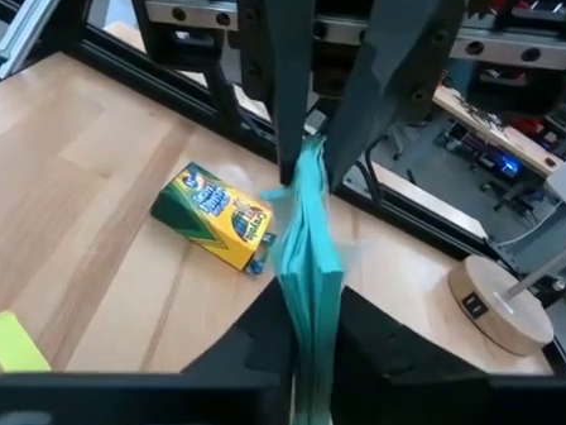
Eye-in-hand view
Q1. How far from the camera would you say the spot at pixel 259,349 is, in mm? A rough figure will do.
A1. 65

Q2. Along the viewing direction, how far away is the spot at pixel 320,200, in mm? A rough figure will do.
A2. 108

Q3. For this image, determine the depth of the spot at pixel 504,92. Answer in mm. A rough figure will do.
A3. 178

Q4. Which would the camera see as farther away: the spot at pixel 161,385 or the spot at pixel 505,170?
A4. spot at pixel 505,170

Q5. Of the spot at pixel 412,55 and the spot at pixel 493,80, which has the smaller depth?
A5. spot at pixel 412,55

Q6. What's the spatial distance between the spot at pixel 505,170 and the spot at pixel 320,200, in mm? A rough figure will do.
A6. 4411

